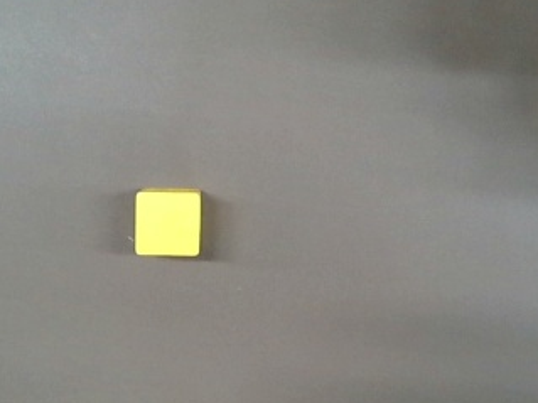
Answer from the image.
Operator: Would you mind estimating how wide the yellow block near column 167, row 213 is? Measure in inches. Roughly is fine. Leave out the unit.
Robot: 2
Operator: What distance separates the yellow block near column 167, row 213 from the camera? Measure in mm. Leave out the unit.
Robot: 499
